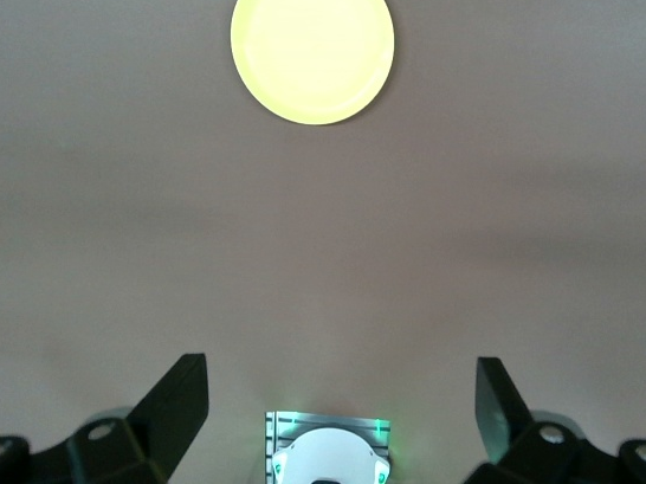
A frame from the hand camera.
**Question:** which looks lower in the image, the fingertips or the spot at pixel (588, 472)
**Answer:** the spot at pixel (588, 472)

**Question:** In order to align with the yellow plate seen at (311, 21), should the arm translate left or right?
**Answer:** left

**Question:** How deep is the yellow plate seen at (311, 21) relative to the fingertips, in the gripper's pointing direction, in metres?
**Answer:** 0.384

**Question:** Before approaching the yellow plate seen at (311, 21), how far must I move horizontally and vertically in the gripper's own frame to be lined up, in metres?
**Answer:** 0.060 left, then 0.222 up

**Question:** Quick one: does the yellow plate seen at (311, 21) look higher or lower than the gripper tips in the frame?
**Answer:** higher

